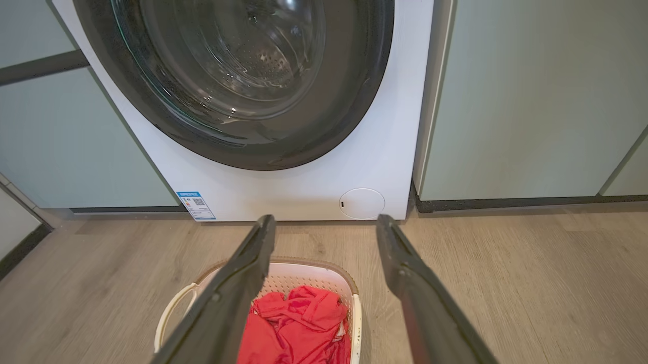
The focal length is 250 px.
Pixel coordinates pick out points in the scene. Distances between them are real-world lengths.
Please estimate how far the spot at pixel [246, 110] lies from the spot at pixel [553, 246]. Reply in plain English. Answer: About 76.1 centimetres.
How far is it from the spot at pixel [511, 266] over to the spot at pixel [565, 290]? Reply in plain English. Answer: Roughly 10.3 centimetres.
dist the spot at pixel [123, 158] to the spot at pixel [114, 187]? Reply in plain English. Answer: Best guess: 14.7 centimetres.
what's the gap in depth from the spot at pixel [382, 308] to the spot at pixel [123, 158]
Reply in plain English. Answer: Looks like 9.5 centimetres.
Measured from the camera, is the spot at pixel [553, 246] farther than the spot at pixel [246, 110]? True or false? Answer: True
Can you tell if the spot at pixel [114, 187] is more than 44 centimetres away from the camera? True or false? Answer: True
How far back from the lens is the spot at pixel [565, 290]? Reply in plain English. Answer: 49.1 centimetres, roughly.
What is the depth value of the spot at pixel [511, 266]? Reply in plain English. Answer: Depth: 55.1 centimetres.
